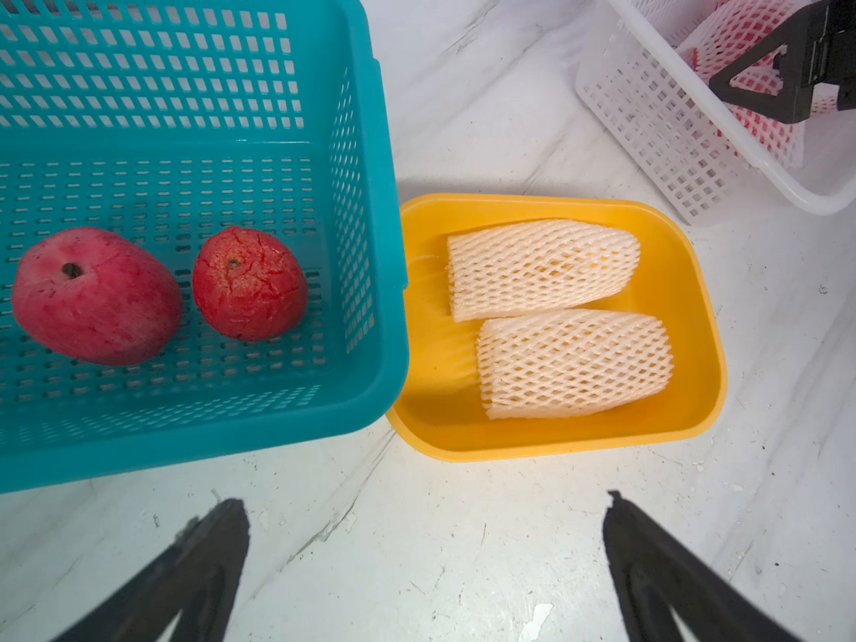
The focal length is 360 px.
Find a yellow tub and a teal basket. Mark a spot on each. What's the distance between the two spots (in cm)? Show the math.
Yellow tub: at (438, 418), depth ≈ 27.0 cm
Teal basket: at (157, 121), depth ≈ 27.5 cm
Difference across the image ≈ 30.1 cm
Depth difference = 27.5 - 27.0 = 0.5 cm
Straight-line distance = √(difference across the image² + depth difference²) = √(30.1² + 0.5²) = 30.1 cm
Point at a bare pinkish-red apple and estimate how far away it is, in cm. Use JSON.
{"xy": [96, 295], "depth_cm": 19.2}
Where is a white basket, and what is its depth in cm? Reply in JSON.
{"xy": [716, 172], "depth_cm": 30.5}
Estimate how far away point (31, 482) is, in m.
0.140
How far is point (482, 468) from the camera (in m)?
0.270
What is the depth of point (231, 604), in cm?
8.7
